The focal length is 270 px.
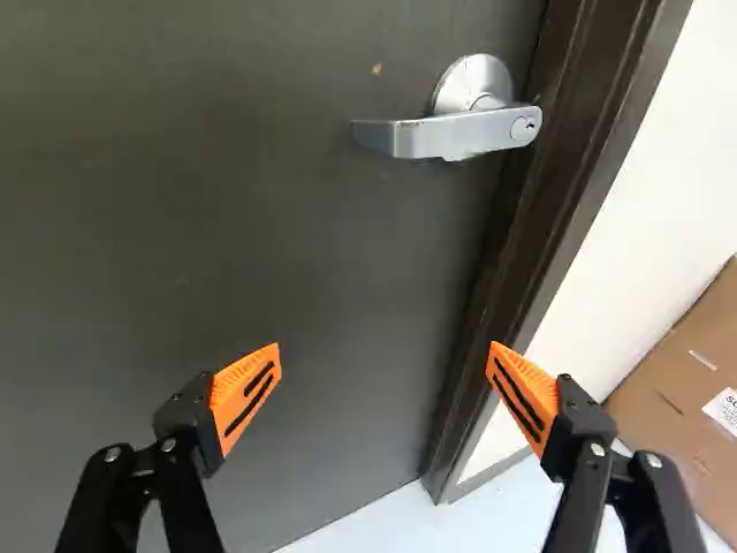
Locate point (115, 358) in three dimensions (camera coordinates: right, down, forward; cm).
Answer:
(-24.4, 6.6, 24.7)

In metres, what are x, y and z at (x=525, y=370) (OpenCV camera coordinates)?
(0.078, 0.044, 0.145)

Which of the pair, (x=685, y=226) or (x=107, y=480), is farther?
(x=685, y=226)

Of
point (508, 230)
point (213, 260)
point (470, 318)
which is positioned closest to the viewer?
point (213, 260)

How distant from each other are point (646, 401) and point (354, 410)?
3.026ft

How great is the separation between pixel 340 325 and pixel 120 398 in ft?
0.767

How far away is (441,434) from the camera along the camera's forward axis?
60.4cm

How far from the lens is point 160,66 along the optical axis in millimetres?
158

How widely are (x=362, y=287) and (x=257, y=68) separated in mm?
210

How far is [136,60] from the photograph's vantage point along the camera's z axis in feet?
0.501

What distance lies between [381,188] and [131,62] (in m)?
0.185

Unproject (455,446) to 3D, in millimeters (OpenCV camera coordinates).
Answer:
(162, 340, 582)

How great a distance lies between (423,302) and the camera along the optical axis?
0.375m

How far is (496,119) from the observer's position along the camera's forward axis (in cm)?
19.0

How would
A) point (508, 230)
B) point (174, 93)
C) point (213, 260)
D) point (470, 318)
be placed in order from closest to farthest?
point (174, 93)
point (213, 260)
point (508, 230)
point (470, 318)

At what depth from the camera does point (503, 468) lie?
31.30 inches

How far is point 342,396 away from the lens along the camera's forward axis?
0.422 meters

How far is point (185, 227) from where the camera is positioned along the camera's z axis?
0.697 ft

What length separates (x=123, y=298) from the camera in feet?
0.731

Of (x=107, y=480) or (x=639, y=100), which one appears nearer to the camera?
(x=107, y=480)

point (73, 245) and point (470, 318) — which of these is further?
point (470, 318)

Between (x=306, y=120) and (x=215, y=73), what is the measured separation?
6.1 cm

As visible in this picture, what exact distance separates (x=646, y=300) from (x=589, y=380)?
256 millimetres
